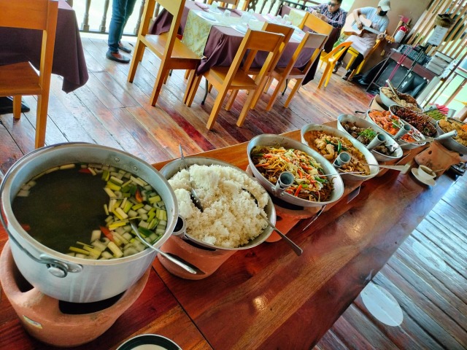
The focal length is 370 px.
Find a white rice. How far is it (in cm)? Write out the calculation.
Position in the image: (220, 205)
Opposite edges: (174, 175), (261, 231)
Size in pixels = √((261 - 174)² + (231 - 175)²) = 103 px
True size ≈ 26.7 cm
Depth = focal length · true size / size in pixels = 370 · 26.7 / 103 = 95.9 cm
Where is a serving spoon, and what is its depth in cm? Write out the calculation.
Position in the image: (168, 255)
Opposite edges: (130, 224), (203, 273)
Size in pixels = √((203 - 130)² + (273 - 224)²) = 88 px
True size ≈ 16.3 cm
Depth = focal length · true size / size in pixels = 370 · 16.3 / 88 = 68.5 cm
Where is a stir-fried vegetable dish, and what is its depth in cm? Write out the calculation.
Position in the image: (297, 168)
Opposite edges: (253, 149), (330, 192)
Size in pixels = √((330 - 253)² + (192 - 149)²) = 88 px
True size ≈ 30.7 cm
Depth = focal length · true size / size in pixels = 370 · 30.7 / 88 = 129.1 cm
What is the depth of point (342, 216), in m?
1.524
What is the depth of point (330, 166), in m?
1.381
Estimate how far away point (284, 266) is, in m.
1.157
